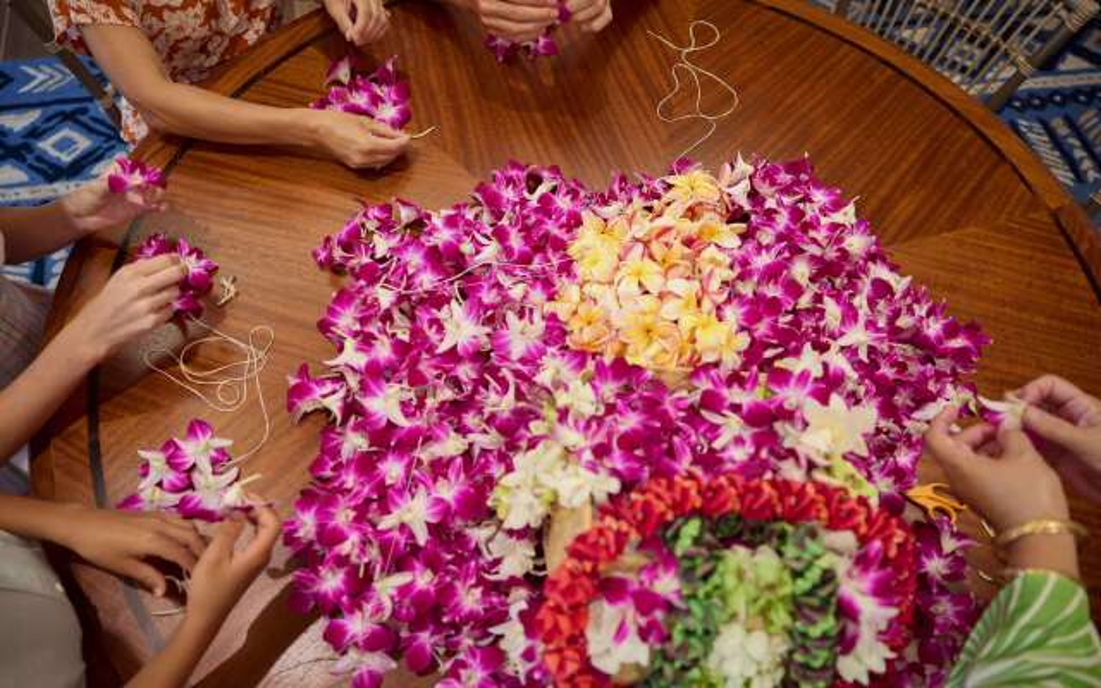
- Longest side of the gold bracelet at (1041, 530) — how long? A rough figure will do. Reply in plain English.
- Maybe 7 cm.
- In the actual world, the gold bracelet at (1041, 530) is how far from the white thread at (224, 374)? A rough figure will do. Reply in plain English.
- approx 80 cm
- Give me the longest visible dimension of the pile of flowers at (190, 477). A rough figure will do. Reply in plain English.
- I'd put the pile of flowers at (190, 477) at 13 cm.
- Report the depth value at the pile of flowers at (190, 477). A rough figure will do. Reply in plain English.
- 83 cm.
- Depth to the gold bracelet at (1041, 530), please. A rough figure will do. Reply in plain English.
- Somewhere near 68 cm.
